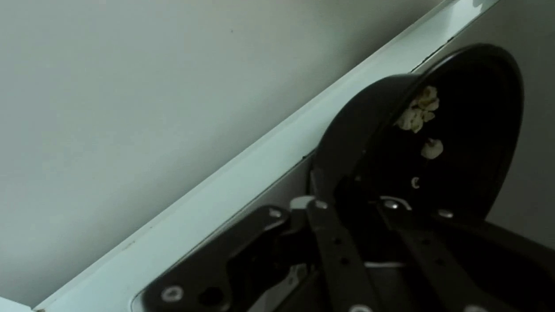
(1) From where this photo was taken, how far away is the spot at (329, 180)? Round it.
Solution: 16 cm.
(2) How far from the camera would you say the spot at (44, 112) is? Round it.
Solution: 16 cm.
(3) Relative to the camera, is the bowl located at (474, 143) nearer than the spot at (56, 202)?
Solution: No.
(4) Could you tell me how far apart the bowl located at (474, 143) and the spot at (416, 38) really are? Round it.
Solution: 11 cm.
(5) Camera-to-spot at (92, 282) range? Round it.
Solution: 20 cm.
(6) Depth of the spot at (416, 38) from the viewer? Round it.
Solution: 29 cm.
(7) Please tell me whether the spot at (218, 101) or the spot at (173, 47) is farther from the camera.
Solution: The spot at (218, 101).
